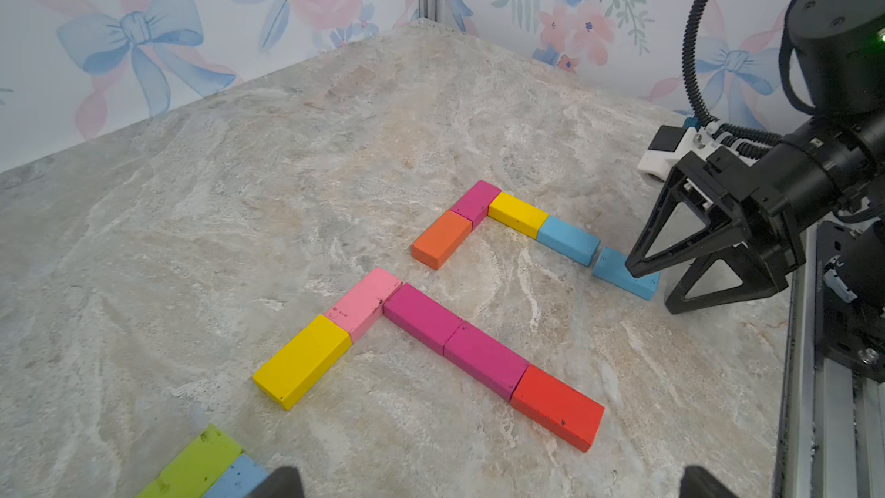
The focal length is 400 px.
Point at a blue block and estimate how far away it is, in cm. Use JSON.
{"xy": [612, 272], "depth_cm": 37.0}
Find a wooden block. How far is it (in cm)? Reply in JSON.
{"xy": [306, 357], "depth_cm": 27.9}
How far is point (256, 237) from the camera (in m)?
0.37
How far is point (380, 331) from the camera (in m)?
0.32
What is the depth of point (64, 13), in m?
0.40
